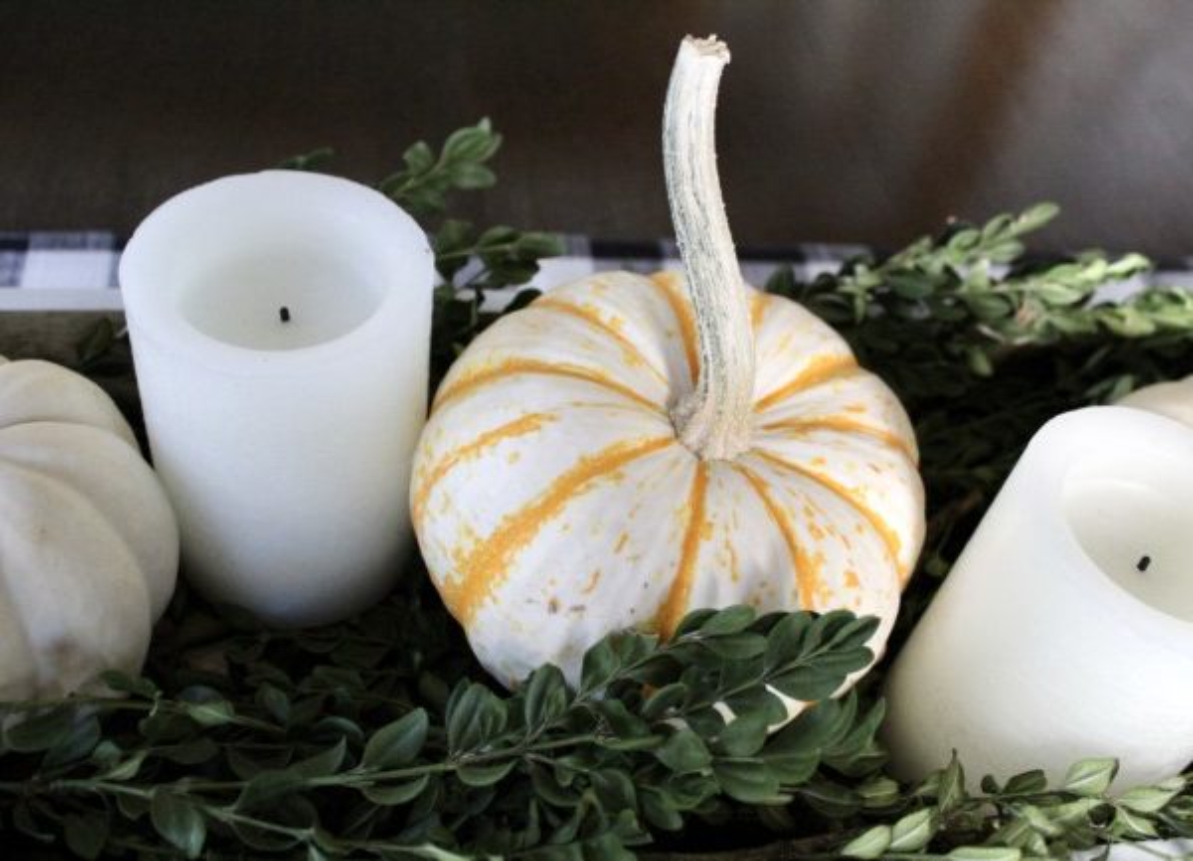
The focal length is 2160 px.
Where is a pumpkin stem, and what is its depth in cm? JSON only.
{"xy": [706, 259], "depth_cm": 50.4}
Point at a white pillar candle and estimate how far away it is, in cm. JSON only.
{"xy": [283, 386], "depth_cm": 50.3}
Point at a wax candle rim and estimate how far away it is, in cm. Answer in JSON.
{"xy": [291, 185], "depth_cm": 54.3}
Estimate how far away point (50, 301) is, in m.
0.59
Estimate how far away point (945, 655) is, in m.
0.53
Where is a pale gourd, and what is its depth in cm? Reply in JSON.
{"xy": [663, 446], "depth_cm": 51.8}
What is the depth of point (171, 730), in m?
0.48
